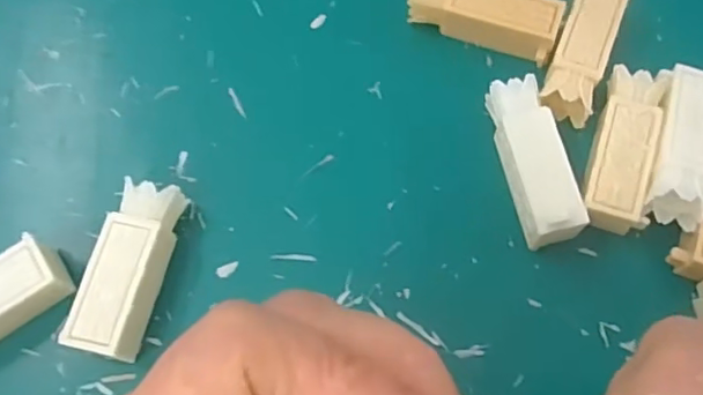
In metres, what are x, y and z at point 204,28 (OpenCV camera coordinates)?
(-0.063, -0.073, 0.288)

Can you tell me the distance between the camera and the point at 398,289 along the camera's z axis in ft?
0.81

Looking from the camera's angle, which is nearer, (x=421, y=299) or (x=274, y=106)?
(x=421, y=299)

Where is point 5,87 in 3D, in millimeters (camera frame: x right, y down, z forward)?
(-143, -46, 285)

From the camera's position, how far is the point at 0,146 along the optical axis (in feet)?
0.90

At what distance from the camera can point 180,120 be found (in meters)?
0.28

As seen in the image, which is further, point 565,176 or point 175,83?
point 175,83

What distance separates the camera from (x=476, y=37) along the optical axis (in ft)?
0.89

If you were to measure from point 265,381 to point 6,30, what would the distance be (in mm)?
255

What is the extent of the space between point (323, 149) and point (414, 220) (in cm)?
4.6

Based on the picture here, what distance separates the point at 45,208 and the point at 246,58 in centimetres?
9.8

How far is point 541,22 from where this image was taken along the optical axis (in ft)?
0.85

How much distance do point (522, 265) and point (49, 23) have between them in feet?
0.73

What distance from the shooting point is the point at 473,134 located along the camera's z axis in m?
0.26

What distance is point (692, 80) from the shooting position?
0.24 meters

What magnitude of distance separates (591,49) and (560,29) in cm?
1.4

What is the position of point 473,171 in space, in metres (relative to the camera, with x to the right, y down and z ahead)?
(0.048, -0.010, 0.259)

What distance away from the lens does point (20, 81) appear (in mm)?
285

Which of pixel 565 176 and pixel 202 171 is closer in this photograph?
pixel 565 176

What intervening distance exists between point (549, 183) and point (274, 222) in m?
0.10

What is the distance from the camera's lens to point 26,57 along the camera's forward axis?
289 mm
